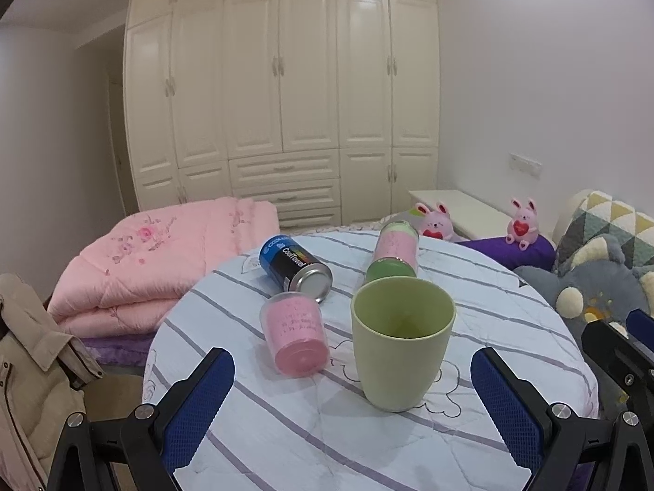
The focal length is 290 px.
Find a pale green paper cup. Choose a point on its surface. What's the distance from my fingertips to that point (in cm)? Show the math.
Where the fingertips would meet: at (351, 342), depth ≈ 13.1 cm
Pale green paper cup: at (402, 317), depth ≈ 24.6 cm
Ahead = object depth − fingertip depth = 24.6 − 13.1 = 11.5 cm
Right of the fingertips ≈ 4.4 cm
Down from the fingertips ≈ 0.8 cm
Total distance = √(ahead² + right² + down²) = √(11.5² + 4.4² + 0.8²) = 12.3 cm
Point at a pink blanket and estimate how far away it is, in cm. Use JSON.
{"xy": [124, 281], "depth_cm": 70.4}
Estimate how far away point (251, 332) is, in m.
0.327
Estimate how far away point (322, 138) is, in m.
1.891
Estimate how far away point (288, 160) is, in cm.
191.1
